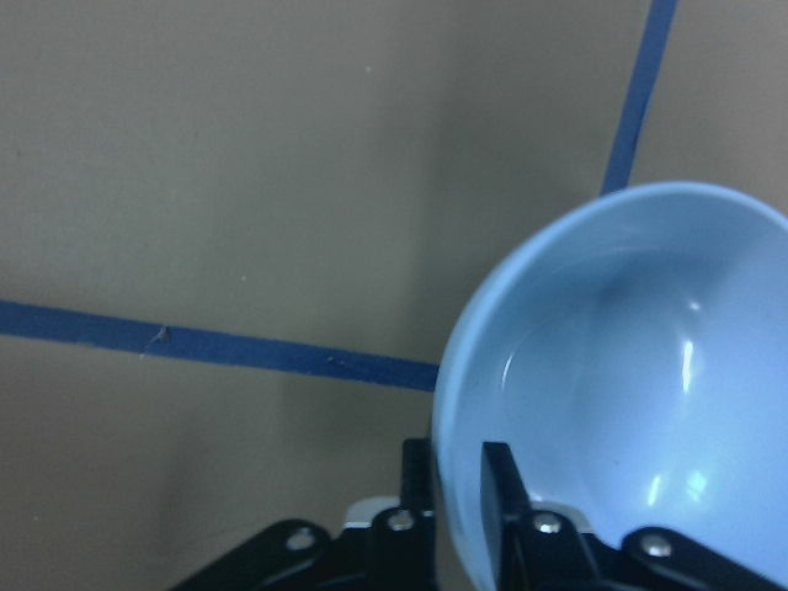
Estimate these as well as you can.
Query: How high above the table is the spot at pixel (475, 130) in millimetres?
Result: 0 mm.
